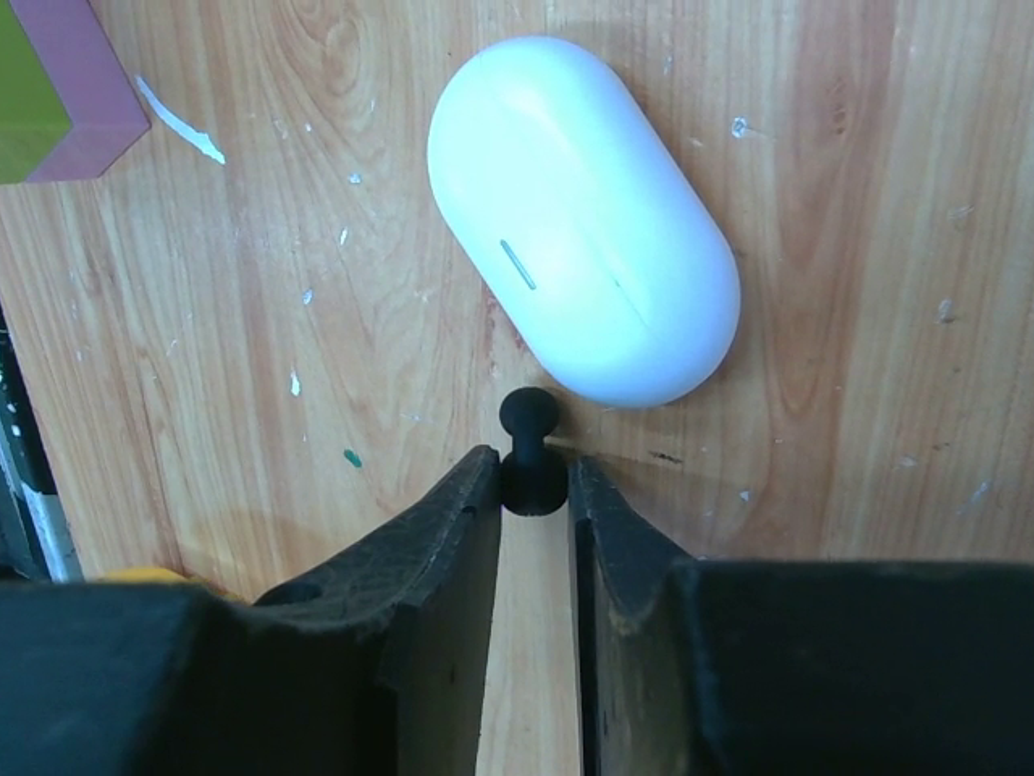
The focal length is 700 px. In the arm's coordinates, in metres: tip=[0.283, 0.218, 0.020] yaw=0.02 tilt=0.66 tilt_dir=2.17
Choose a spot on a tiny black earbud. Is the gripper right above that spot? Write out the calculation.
Tiny black earbud: at (530, 425)
Where the gripper would land: (532, 468)
Gap right in the picture ≈ 0.000 m
Gap up in the picture ≈ 0.009 m
Picture right, in the arm's axes = (cos(yaw), sin(yaw)) = (cos(0.02), sin(0.02)) = (1.000, 0.020)
Picture up, in the arm's axes = (-sin(yaw), cos(yaw)) = (-0.020, 1.000)
Move = gap right × picture right + gap up × picture up = 0.000 × (1.000, 0.020) + 0.009 × (-0.020, 1.000) = (0.000, 0.009) m
Goal = tip + move = (0.283, 0.218) + (0.000, 0.009) = (0.283, 0.227) m
Length of the move = √(0.000² + 0.009²) = 0.009 m
Lined up (within 0.02 m)? 0.009 < 0.02, so yes
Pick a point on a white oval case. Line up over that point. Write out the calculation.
White oval case: at (580, 217)
Where the gripper would land: (532, 468)
Gap right in the picture ≈ 0.019 m
Gap up in the picture ≈ 0.055 m
Picture right, in the arm's axes = (cos(yaw), sin(yaw)) = (cos(0.02), sin(0.02)) = (1.000, 0.020)
Picture up, in the arm's axes = (-sin(yaw), cos(yaw)) = (-0.020, 1.000)
Move = gap right × picture right + gap up × picture up = 0.019 × (1.000, 0.020) + 0.055 × (-0.020, 1.000) = (0.018, 0.055) m
Goal = tip + move = (0.283, 0.218) + (0.018, 0.055) = (0.301, 0.273) m
Length of the move = √(0.018² + 0.055²) = 0.058 m
Already lined up (within 0.02 m)? 0.058 ≥ 0.02, so no
